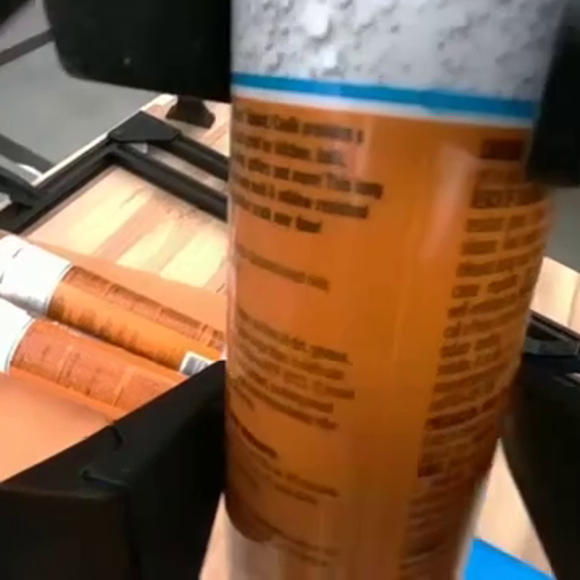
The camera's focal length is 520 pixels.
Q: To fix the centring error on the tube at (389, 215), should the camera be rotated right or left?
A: right
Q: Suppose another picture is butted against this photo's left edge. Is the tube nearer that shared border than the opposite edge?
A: no
